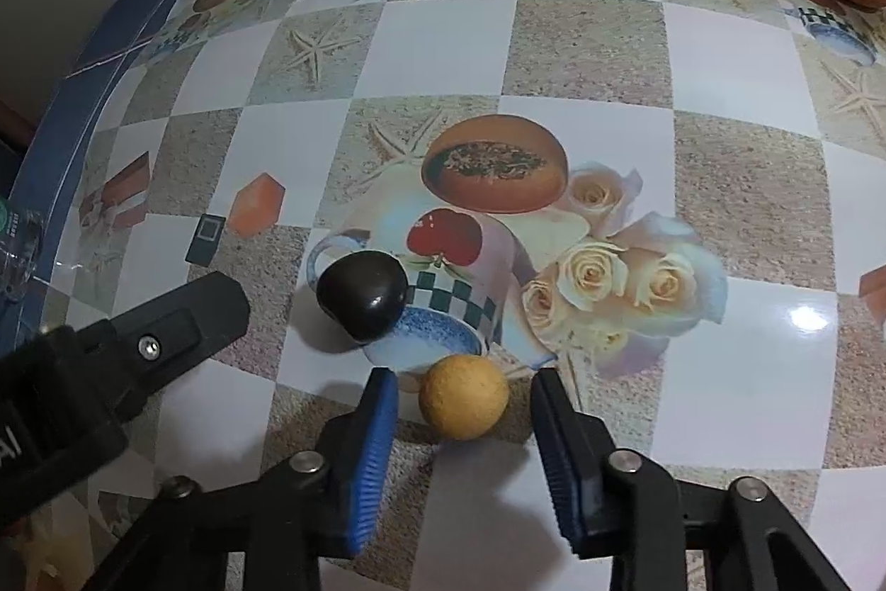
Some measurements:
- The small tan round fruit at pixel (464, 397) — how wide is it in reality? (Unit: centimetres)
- 2.4 cm
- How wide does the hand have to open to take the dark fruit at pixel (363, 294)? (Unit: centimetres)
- 2.7 cm
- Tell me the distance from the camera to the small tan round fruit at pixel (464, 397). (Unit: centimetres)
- 11.3 cm
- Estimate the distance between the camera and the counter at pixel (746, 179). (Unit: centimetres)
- 12.8 cm
